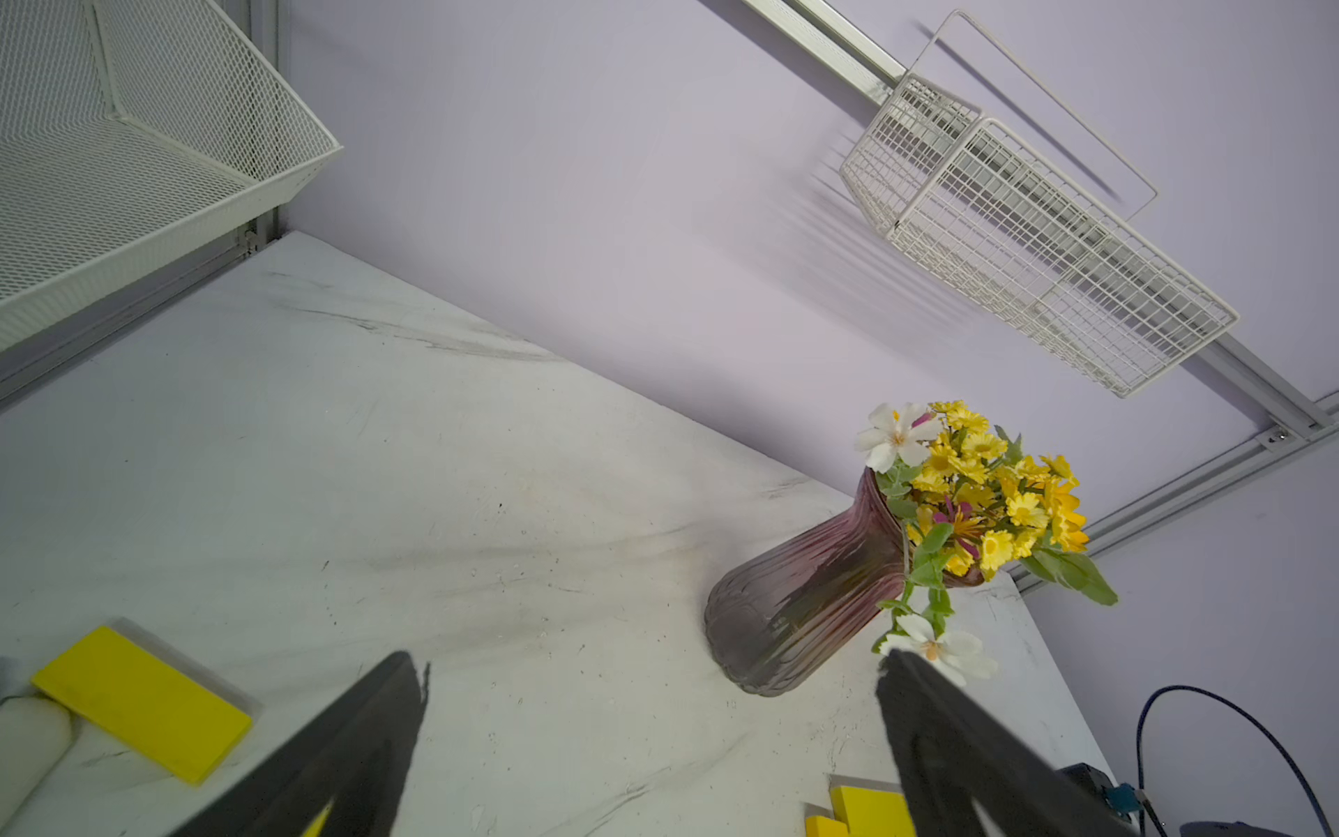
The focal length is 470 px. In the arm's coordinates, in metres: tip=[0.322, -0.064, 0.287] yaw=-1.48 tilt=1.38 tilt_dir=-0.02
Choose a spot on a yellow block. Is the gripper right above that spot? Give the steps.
Yellow block: pixel (174, 722)
Going straight down, the gripper lands: below the image
Offset right in the image ≈ -0.141 m
Offset up in the image ≈ 0.051 m
Image right, in the arm's axes = (cos(yaw), sin(yaw)) = (cos(-1.48), sin(-1.48)) = (0.091, -0.996)
Image up, in the arm's axes = (-sin(yaw), cos(yaw)) = (0.996, 0.091)
Move = offset right * image right + offset up * image up = -0.141 * (0.091, -0.996) + 0.051 * (0.996, 0.091) = (0.038, 0.145) m
Goal = tip + move = (0.322, -0.064) + (0.038, 0.145) = (0.360, 0.081) m
Length of the move = sqrt(0.038^2 + 0.145^2) = 0.150 m
Lined up (within 0.02 m)? 0.150 >= 0.02, so no
